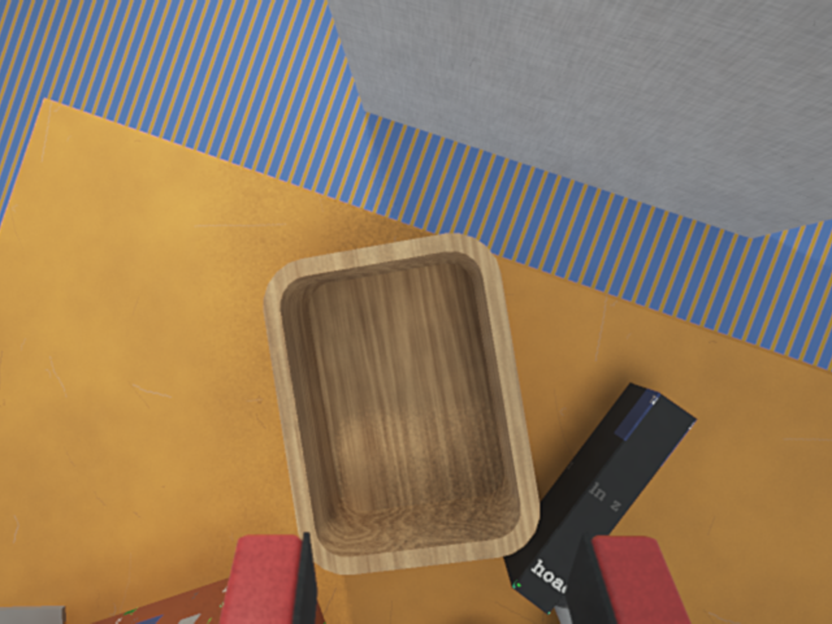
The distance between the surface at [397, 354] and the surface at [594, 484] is 11.4 centimeters.
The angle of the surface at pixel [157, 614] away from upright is 0°.
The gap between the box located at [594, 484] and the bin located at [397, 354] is 1.6 centimeters.
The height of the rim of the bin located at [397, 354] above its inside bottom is 6.1 centimeters.
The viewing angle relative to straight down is 2°.
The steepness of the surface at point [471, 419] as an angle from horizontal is 0°.
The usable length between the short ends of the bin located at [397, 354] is 12.3 centimeters.
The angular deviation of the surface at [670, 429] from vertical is 90°.
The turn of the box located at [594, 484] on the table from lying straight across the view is 54°.
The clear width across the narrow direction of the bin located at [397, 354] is 8.9 centimeters.
